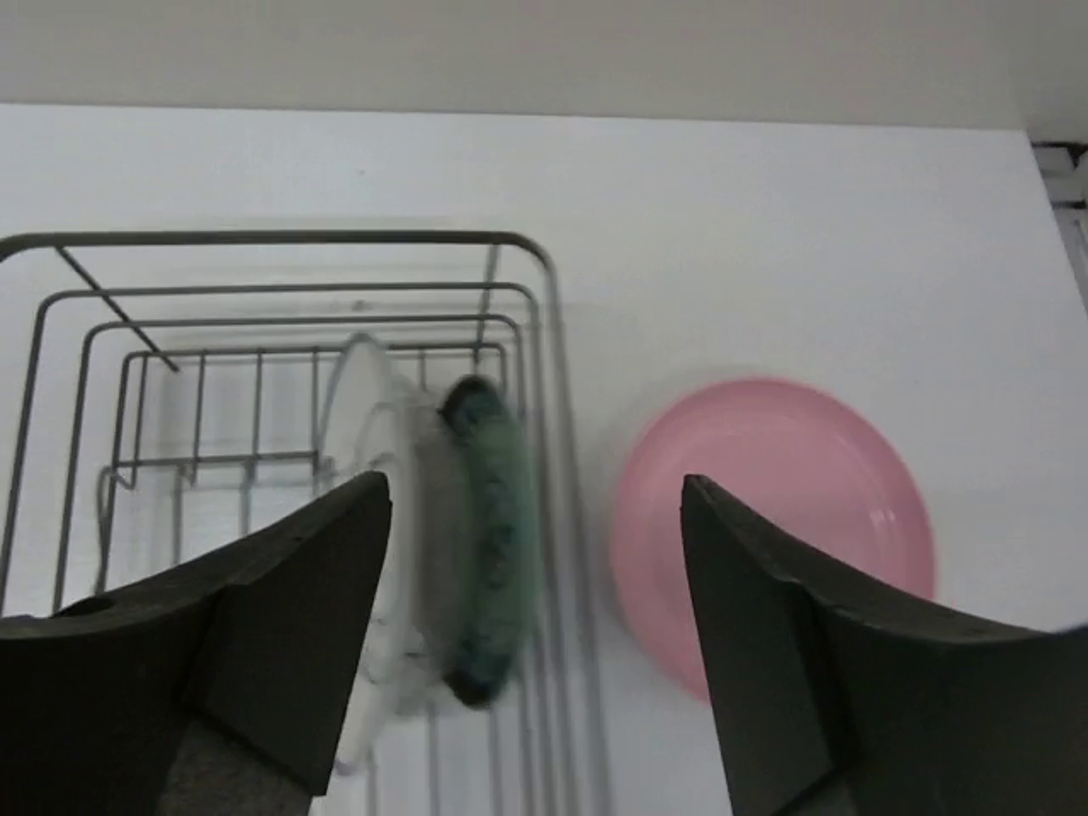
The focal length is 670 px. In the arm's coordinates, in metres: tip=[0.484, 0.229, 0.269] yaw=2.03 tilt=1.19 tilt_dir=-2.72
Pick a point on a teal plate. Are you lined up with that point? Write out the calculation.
Teal plate: pixel (500, 604)
Going straight down, the gripper lands at: (519, 542)
Offset right in the image ≈ -0.007 m
Offset up in the image ≈ -0.022 m
Image right, in the arm's axes = (cos(yaw), sin(yaw)) = (cos(2.03), sin(2.03)) = (-0.443, 0.896)
Image up, in the arm's axes = (-sin(yaw), cos(yaw)) = (-0.896, -0.443)
Move = offset right · image right + offset up · image up = -0.007 · (-0.443, 0.896) + (-0.022) · (-0.896, -0.443) = (0.023, 0.003) m
Goal = tip + move = (0.484, 0.229) + (0.023, 0.003) = (0.507, 0.232) m
Length of the move = √(0.023² + 0.003²) = 0.023 m
Lined up (within 0.02 m)? 0.023 ≥ 0.02, so no
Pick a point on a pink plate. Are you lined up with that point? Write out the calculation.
Pink plate: pixel (784, 446)
Going straight down, the gripper lands at: (519, 542)
Offset right in the image ≈ 0.169 m
Offset up in the image ≈ 0.077 m
Image right, in the arm's axes = (cos(yaw), sin(yaw)) = (cos(2.03), sin(2.03)) = (-0.443, 0.896)
Image up, in the arm's axes = (-sin(yaw), cos(yaw)) = (-0.896, -0.443)
Move = offset right · image right + offset up · image up = 0.169 · (-0.443, 0.896) + 0.077 · (-0.896, -0.443) = (-0.144, 0.117) m
Goal = tip + move = (0.484, 0.229) + (-0.144, 0.117) = (0.340, 0.346) m
Length of the move = √((-0.144)² + 0.117²) = 0.186 m
Lined up (within 0.02 m)? 0.186 ≥ 0.02, so no
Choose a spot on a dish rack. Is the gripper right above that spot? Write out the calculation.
Dish rack: pixel (167, 407)
Going straight down, the gripper lands at: (519, 542)
Offset right in the image ≈ -0.201 m
Offset up in the image ≈ 0.088 m
Image right, in the arm's axes = (cos(yaw), sin(yaw)) = (cos(2.03), sin(2.03)) = (-0.443, 0.896)
Image up, in the arm's axes = (-sin(yaw), cos(yaw)) = (-0.896, -0.443)
Move = offset right · image right + offset up · image up = -0.201 · (-0.443, 0.896) + 0.088 · (-0.896, -0.443) = (0.010, -0.219) m
Goal = tip + move = (0.484, 0.229) + (0.010, -0.219) = (0.494, 0.010) m
Length of the move = √(0.010² + (-0.219)²) = 0.219 m
Lined up (within 0.02 m)? 0.219 ≥ 0.02, so no
